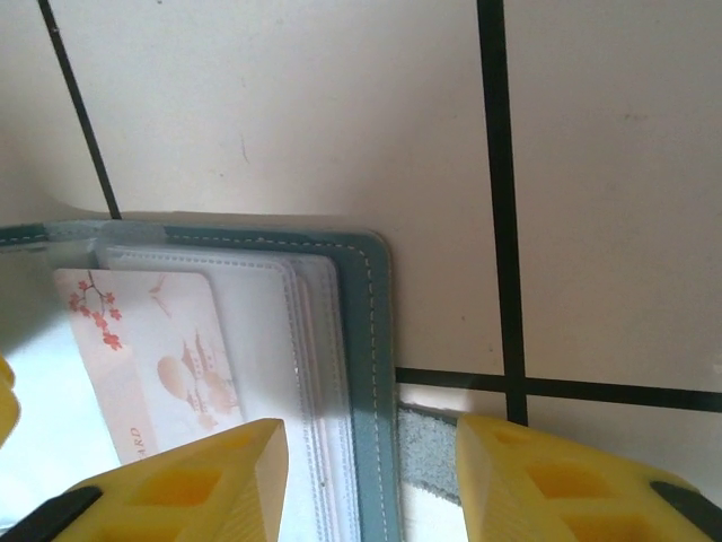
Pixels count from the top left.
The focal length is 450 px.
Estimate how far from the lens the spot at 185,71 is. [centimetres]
9 cm
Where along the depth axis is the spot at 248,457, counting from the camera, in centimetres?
7 cm
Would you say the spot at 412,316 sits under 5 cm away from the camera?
No
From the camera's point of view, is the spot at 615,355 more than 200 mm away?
No
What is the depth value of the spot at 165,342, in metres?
0.11 m
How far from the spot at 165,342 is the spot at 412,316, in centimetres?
6 cm
